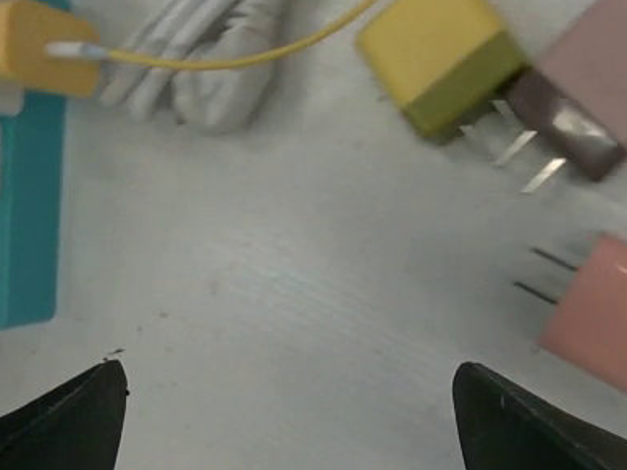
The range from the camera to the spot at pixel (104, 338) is 0.30 m.
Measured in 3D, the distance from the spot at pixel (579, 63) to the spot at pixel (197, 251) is 0.16 m.
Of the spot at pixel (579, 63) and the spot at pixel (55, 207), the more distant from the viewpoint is the spot at pixel (55, 207).
